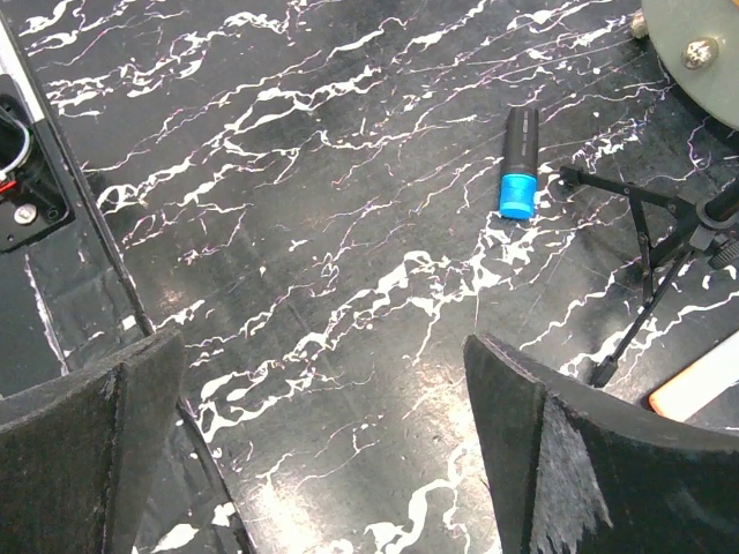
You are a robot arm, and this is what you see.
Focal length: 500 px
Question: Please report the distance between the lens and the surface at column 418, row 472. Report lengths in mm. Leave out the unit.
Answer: 339

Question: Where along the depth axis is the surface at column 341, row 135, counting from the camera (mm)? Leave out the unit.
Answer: 444

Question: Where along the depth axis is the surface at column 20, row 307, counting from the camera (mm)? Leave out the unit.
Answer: 395

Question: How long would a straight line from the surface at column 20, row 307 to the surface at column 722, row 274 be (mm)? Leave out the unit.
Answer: 551

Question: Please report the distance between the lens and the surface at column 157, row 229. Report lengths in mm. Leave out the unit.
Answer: 418

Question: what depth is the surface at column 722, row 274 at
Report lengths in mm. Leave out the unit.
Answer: 383

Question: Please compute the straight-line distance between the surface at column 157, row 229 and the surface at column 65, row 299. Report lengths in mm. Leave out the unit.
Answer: 93

